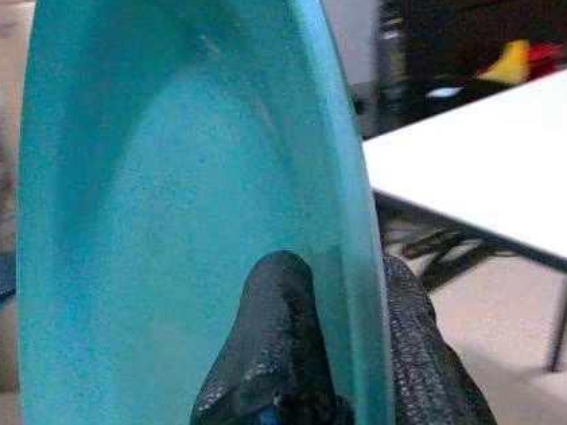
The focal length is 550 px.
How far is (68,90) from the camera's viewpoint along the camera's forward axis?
16.3 cm

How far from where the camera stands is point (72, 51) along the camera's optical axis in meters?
0.15

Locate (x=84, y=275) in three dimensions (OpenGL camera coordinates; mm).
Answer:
(-68, -21, -186)

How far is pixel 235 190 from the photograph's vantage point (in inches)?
4.60

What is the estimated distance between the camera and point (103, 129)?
0.543ft

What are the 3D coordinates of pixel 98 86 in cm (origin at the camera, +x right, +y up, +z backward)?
(-5.3, 3.6, -15.8)

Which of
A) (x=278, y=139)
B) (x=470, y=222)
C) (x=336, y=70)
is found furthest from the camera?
(x=470, y=222)

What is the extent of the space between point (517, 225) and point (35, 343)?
0.43 meters

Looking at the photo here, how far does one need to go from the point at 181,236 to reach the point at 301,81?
2.86 inches

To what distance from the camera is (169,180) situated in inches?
5.56

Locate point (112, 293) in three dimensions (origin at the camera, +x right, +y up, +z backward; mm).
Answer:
(-56, -27, -178)

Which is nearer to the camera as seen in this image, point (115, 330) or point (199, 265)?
point (199, 265)

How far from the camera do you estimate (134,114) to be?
0.15 metres

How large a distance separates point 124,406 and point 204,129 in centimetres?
10.3

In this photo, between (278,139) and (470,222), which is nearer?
(278,139)

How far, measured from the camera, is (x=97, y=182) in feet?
0.57

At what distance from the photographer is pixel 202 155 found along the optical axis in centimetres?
12.6

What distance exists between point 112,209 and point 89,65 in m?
0.04

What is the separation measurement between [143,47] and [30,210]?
0.276ft

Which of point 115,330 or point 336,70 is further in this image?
point 115,330

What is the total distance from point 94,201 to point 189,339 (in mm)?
63

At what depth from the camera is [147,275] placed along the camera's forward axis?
0.16 metres

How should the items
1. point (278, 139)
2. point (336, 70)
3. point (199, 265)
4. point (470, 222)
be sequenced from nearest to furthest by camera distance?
point (336, 70), point (278, 139), point (199, 265), point (470, 222)
